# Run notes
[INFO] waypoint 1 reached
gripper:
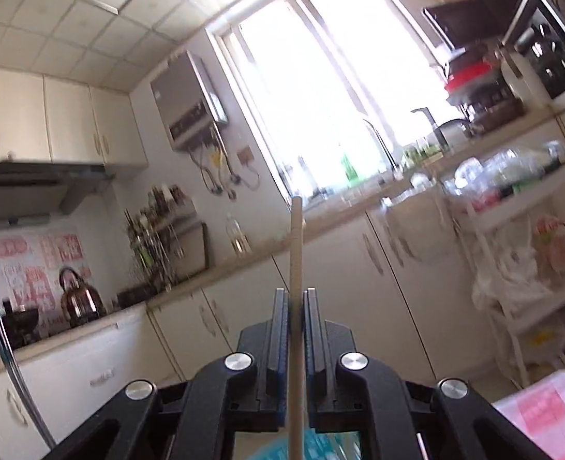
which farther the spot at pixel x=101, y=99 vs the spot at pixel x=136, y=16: The spot at pixel x=101, y=99
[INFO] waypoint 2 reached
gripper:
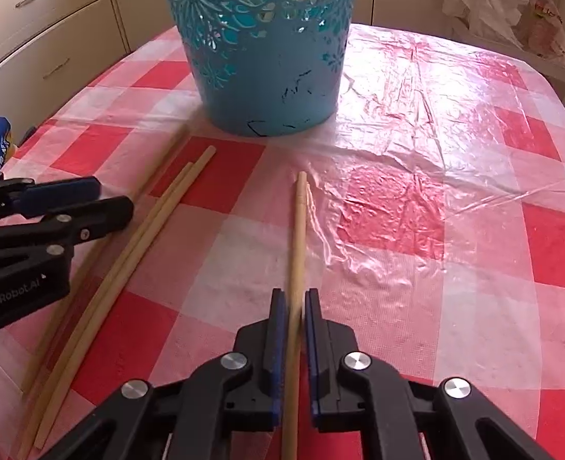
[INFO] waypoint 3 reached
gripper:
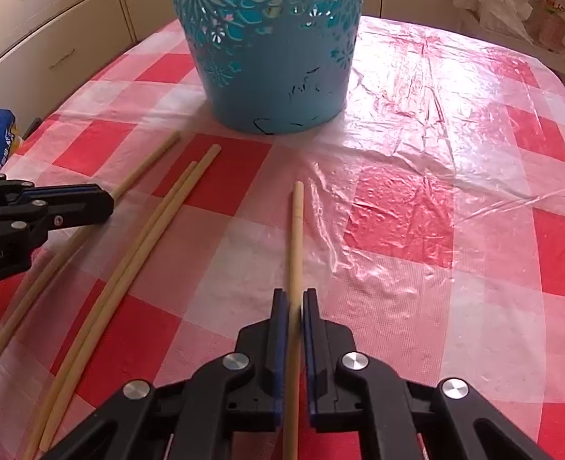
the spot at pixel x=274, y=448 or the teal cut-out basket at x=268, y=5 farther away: The teal cut-out basket at x=268, y=5
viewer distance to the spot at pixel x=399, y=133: 0.2 metres
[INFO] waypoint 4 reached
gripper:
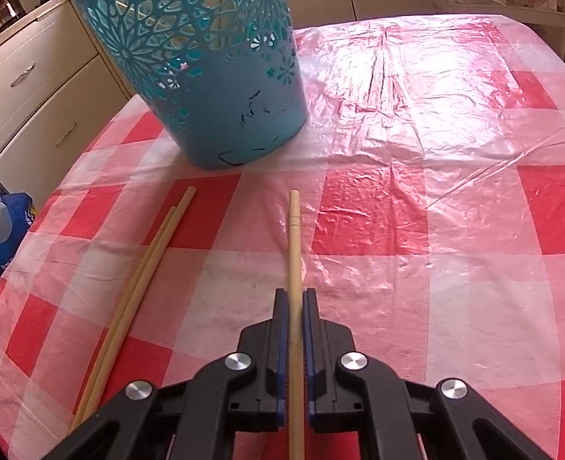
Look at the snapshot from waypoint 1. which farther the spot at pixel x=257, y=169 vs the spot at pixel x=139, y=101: The spot at pixel x=139, y=101
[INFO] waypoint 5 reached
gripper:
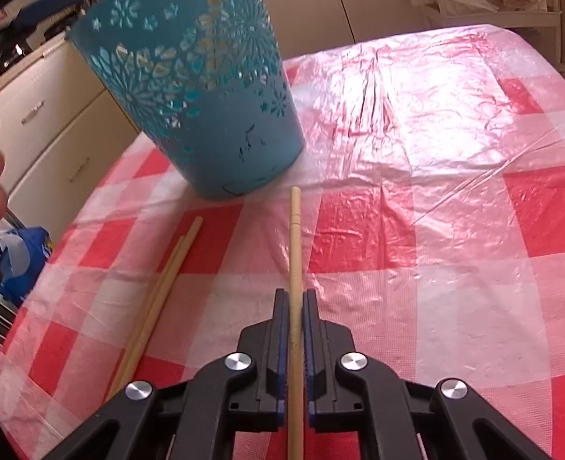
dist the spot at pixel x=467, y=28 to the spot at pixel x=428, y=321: 0.3 metres
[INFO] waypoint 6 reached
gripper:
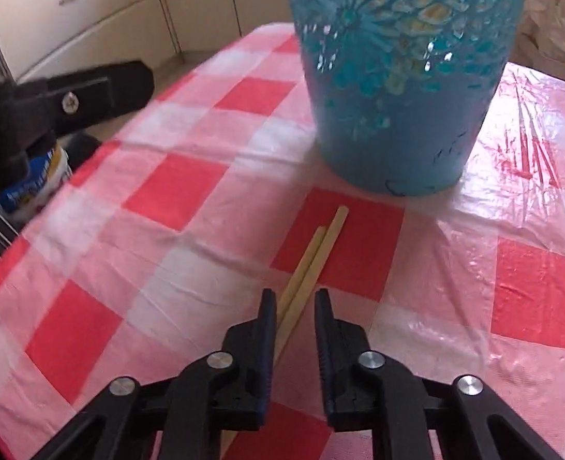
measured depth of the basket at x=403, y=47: 0.1 metres
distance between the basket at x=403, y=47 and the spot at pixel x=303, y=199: 0.1 metres
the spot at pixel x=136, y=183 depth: 0.2 metres
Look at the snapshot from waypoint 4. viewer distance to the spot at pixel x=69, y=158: 1.1 metres
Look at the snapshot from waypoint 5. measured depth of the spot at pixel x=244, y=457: 0.1 metres
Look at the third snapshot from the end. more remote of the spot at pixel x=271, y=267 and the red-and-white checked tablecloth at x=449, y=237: The spot at pixel x=271, y=267
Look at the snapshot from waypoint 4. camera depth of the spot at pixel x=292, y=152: 0.2 metres
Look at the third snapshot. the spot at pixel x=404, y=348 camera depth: 0.1 metres
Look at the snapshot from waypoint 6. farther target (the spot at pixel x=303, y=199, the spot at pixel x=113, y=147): The spot at pixel x=113, y=147
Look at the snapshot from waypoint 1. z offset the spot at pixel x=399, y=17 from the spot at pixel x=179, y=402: 1.3 metres
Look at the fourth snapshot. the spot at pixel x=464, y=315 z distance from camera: 0.1 metres
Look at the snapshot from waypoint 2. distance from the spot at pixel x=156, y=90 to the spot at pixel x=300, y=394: 0.3 metres
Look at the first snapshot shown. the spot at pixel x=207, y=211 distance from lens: 1.9 metres
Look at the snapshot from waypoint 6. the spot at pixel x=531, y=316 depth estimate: 0.1 metres
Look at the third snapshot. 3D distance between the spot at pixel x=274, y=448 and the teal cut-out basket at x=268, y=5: 0.2 metres
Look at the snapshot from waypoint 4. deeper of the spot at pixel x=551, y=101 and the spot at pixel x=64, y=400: The spot at pixel x=551, y=101
